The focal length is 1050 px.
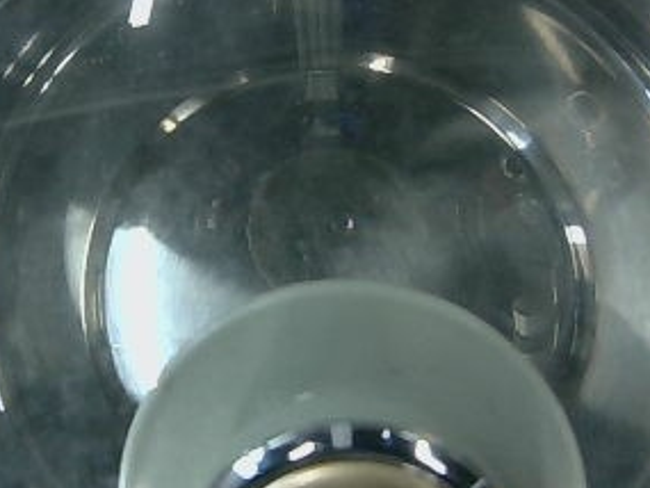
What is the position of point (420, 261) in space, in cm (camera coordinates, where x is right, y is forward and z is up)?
(2.5, 28.5, -0.4)

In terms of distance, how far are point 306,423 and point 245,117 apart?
0.137 metres

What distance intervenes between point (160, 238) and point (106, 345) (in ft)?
0.104

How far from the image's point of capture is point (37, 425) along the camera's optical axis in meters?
0.265

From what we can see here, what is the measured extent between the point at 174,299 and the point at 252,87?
62 millimetres

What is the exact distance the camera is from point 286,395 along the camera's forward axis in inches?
5.87

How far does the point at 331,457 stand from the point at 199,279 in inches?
5.83

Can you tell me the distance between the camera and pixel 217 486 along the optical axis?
144 mm

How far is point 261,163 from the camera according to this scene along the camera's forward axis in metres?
0.275

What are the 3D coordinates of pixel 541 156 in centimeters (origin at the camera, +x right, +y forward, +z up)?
(5.5, 27.2, 2.3)

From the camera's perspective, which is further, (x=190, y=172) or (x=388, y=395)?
(x=190, y=172)

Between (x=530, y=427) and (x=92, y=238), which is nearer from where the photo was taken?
(x=530, y=427)

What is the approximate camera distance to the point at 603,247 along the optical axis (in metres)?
0.272

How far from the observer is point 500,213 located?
11.07 inches

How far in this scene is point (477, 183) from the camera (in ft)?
0.916

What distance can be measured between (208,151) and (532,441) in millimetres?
138

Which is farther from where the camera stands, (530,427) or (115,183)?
(115,183)

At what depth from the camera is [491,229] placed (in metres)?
0.283

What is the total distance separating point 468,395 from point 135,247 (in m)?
0.144

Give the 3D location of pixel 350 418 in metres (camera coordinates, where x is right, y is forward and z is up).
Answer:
(0.003, 0.145, -0.023)

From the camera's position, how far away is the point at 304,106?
10.61 inches
